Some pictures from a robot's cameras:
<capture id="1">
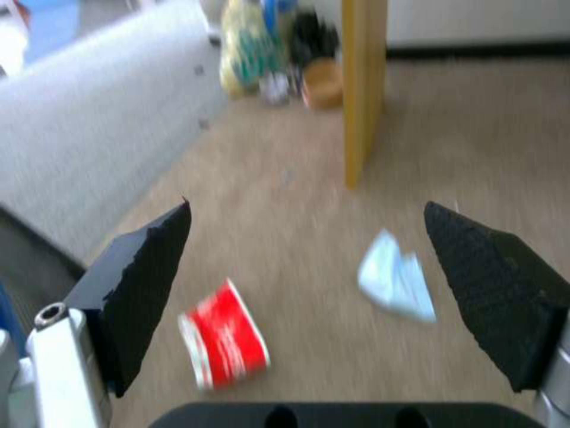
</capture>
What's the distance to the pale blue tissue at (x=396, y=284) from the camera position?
0.476 meters
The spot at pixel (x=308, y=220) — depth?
0.664 meters
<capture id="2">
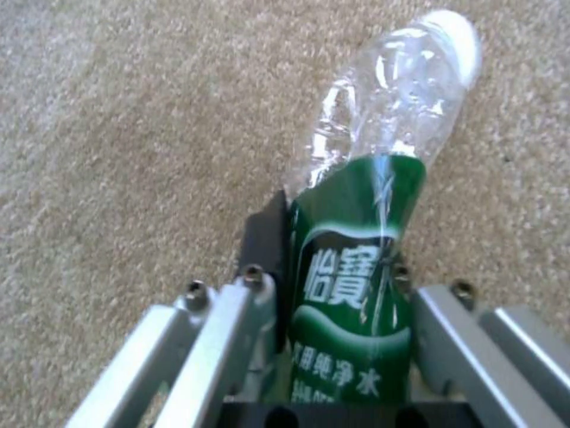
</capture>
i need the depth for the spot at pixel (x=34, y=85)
0.178 meters
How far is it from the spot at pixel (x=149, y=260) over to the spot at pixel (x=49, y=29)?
0.149 meters
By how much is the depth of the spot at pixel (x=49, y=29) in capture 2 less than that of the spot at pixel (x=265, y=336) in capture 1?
0.314 meters
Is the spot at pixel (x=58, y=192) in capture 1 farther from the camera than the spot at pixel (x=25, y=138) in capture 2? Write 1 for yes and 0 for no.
1
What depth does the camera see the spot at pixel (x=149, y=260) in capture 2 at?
0.138 meters
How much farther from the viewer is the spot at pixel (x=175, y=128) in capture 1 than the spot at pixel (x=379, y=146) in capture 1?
0.282 meters
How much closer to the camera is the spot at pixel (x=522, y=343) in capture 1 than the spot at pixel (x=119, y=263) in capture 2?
0.064 meters
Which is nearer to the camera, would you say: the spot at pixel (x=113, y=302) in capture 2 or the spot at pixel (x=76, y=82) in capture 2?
the spot at pixel (x=113, y=302) in capture 2
